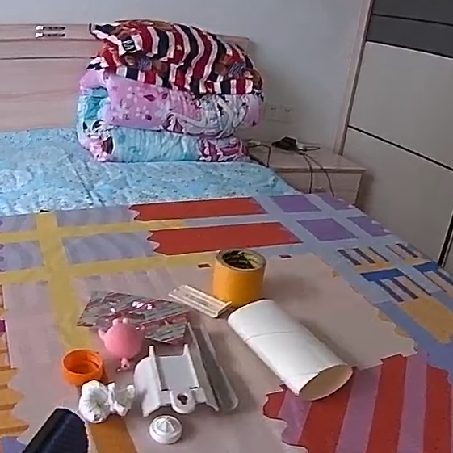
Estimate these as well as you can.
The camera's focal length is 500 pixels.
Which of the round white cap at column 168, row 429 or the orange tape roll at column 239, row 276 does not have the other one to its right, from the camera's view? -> the orange tape roll
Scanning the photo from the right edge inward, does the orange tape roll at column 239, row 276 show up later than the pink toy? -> no
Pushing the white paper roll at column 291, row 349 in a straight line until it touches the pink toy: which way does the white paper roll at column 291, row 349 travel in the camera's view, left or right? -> left
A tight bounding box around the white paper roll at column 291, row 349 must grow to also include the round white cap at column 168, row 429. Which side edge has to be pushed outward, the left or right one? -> left
